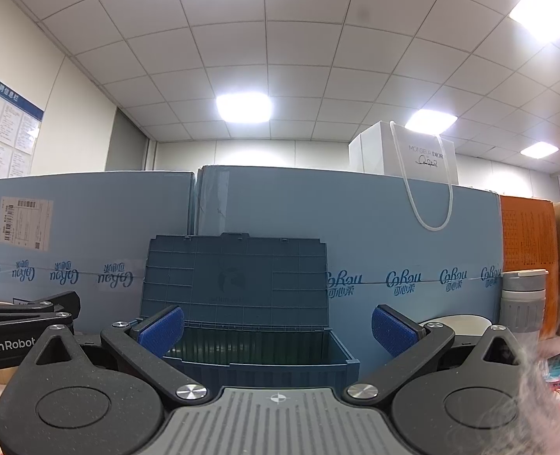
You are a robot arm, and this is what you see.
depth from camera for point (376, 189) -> 35.2 cm.
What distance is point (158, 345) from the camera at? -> 9.7 cm.
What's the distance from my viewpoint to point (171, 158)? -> 403.7 cm.
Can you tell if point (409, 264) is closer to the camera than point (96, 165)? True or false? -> True.
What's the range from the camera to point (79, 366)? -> 5.5 cm.
